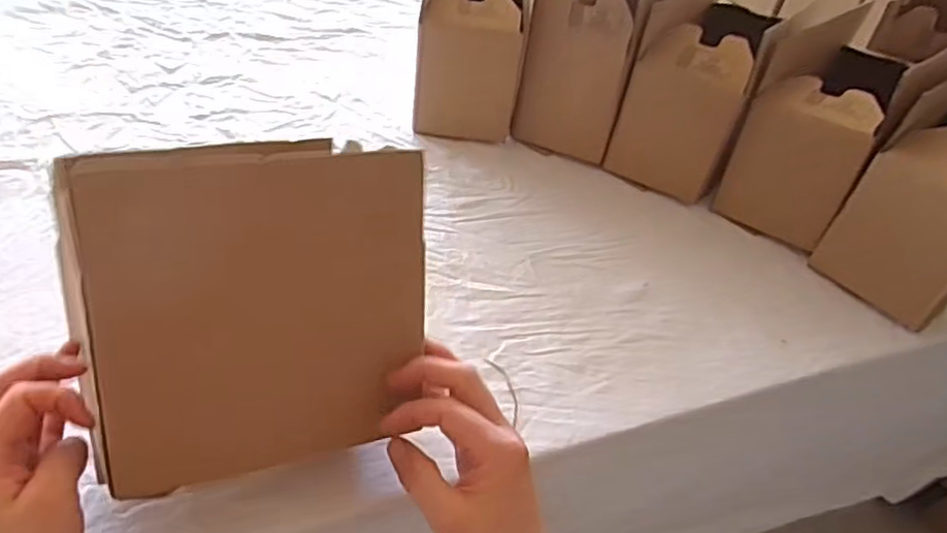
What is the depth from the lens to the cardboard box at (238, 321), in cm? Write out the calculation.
Edge pixels: (65, 314), (425, 314)
Actual size across the line of sight ≈ 21.1 cm
Size in the image = 425 − 65 = 360 px
Focal length ≈ 670 px
Depth = focal length × actual size / size in the image = 670 × 21.1 / 360 = 39.3 cm
